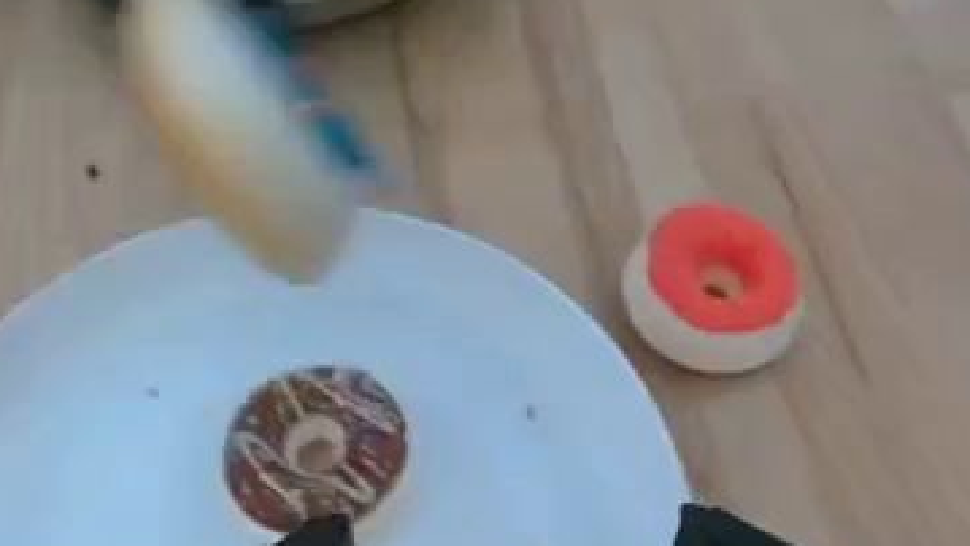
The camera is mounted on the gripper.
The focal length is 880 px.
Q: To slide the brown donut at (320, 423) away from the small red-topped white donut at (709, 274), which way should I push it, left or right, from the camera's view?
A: left
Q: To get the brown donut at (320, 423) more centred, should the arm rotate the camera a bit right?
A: no
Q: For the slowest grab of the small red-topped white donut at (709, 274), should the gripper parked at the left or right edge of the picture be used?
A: left
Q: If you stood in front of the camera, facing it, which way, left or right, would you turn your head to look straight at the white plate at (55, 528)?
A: right
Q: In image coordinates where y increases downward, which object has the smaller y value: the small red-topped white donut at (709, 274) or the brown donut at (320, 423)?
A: the small red-topped white donut
